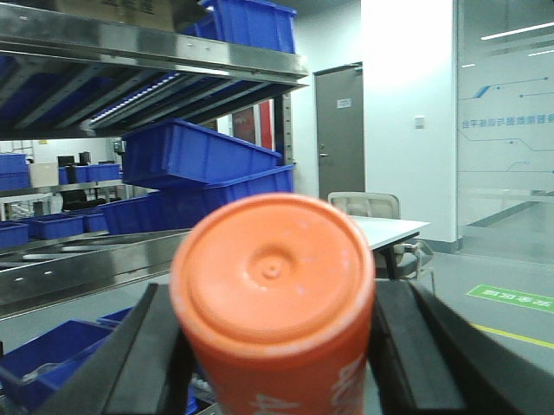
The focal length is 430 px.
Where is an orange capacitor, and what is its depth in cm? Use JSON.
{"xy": [273, 293], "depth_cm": 8.6}
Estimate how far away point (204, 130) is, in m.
1.05
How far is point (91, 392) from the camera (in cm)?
7.5
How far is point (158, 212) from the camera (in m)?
1.07
